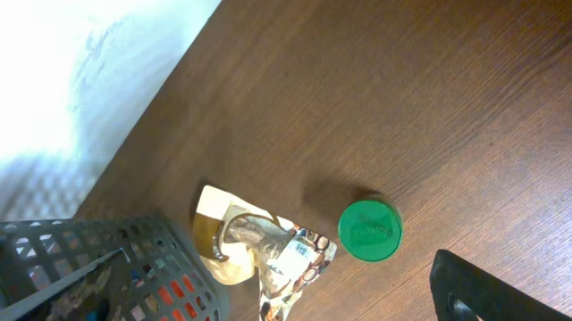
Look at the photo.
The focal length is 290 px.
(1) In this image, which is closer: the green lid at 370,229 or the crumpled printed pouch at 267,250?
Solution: the green lid
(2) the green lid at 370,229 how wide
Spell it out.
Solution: seven centimetres
